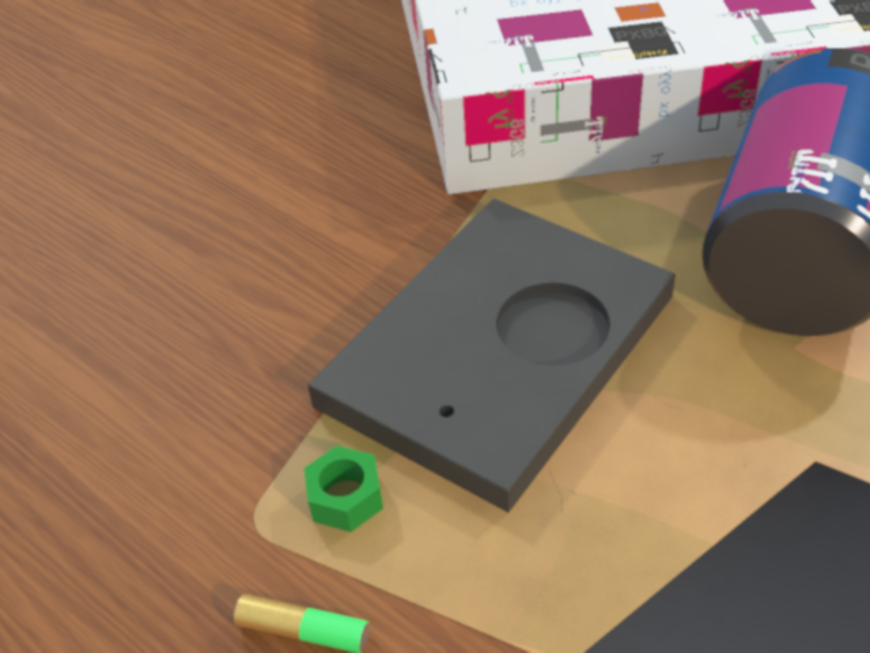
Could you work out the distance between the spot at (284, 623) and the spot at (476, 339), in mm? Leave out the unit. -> 134
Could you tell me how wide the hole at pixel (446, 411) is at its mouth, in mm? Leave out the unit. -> 6
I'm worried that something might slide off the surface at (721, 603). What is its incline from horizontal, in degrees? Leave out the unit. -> 24
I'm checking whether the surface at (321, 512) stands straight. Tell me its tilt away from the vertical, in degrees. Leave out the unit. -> 1
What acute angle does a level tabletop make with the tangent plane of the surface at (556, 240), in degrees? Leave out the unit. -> 0
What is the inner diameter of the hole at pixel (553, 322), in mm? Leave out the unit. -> 46
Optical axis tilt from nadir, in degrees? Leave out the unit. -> 43
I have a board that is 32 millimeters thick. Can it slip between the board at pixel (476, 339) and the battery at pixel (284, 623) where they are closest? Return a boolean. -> True
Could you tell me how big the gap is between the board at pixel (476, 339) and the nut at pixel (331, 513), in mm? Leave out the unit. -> 12
